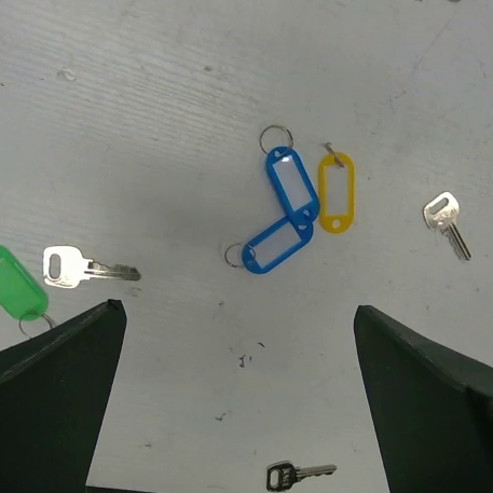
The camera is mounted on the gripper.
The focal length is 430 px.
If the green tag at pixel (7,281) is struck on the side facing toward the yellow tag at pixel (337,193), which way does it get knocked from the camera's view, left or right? Left
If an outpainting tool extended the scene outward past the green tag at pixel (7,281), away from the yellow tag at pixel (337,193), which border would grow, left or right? Left
